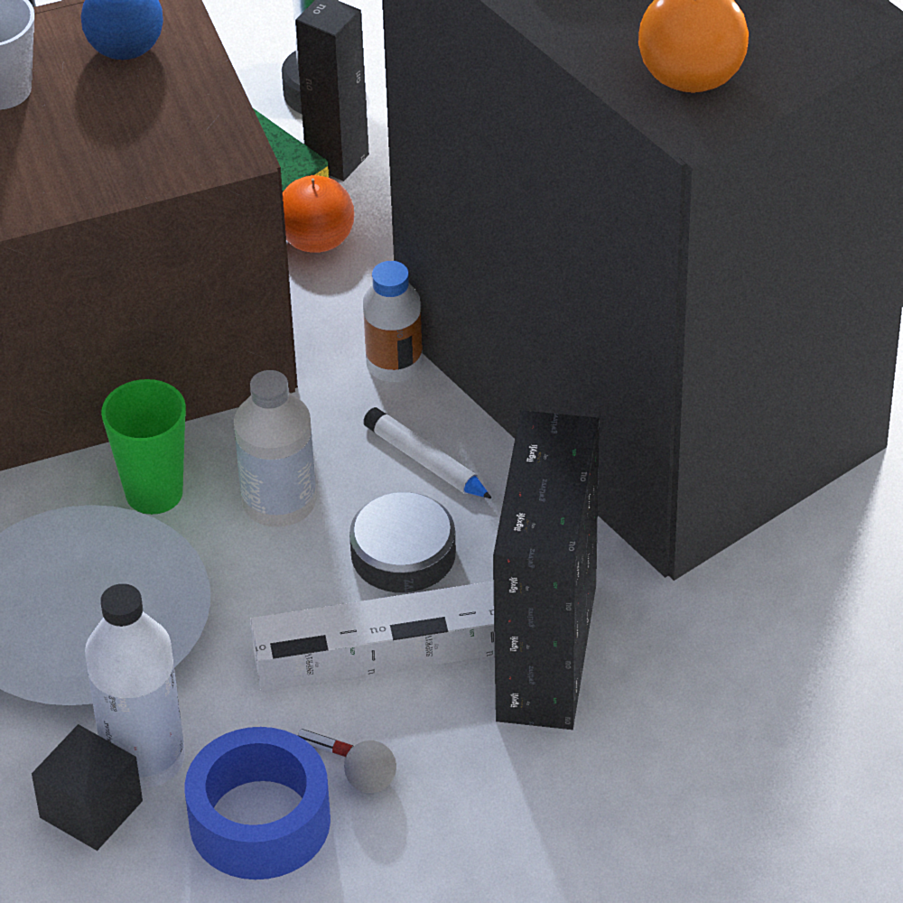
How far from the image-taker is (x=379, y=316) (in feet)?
9.279

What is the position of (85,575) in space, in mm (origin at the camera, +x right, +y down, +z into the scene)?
(-296, 100, 2739)

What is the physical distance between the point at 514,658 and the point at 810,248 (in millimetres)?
382

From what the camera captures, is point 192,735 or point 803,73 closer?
point 803,73

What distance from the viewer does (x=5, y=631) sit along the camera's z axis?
270.0 cm

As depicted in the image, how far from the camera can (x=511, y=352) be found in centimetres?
276.2

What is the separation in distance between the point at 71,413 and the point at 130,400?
0.070 metres

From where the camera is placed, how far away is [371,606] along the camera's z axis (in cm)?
266.5

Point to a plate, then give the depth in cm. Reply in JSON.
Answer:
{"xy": [69, 587], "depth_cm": 273.1}

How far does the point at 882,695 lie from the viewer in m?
2.646

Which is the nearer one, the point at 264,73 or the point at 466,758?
the point at 466,758

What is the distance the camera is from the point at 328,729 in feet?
8.644

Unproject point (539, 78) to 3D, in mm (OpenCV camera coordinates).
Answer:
(65, -275, 2504)

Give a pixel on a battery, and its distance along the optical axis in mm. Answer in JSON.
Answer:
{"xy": [325, 742], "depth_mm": 2614}

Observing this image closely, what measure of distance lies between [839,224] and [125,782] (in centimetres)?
68.3

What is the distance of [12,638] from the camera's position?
8.848 ft

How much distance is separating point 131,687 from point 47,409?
364 mm

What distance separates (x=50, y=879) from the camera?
8.350 feet
